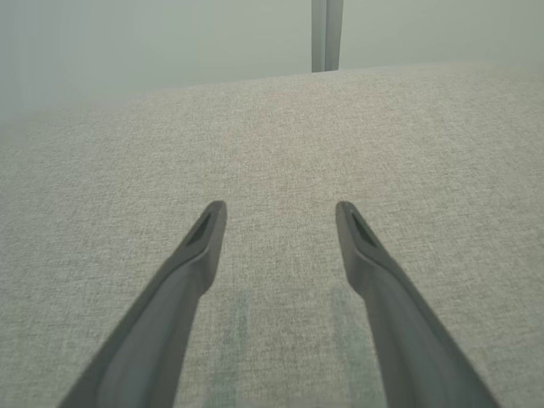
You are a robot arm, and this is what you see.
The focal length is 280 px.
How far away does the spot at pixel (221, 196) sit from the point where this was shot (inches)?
7.4 in
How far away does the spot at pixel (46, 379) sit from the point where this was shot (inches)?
4.8 in
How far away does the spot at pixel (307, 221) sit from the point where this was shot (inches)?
6.6 in
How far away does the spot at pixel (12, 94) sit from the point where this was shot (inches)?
24.3 in
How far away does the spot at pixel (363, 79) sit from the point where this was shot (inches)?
11.9 in
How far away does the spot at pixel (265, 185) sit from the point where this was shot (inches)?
7.6 in
